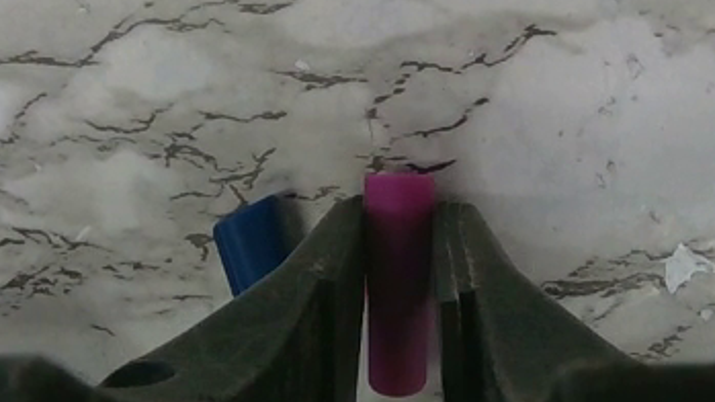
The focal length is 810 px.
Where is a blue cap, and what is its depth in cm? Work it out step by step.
Location: (250, 236)
Edge pixels: (220, 257), (283, 235)
Size in the image = sqrt((283 - 220)^2 + (257 - 235)^2) = 67 px
True size: about 1.2 cm
Depth = focal length * true size / size in the image = 810 * 1.2 / 67 = 14.5 cm
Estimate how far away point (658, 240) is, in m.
0.149
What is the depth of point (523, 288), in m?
0.101
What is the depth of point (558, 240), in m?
0.151
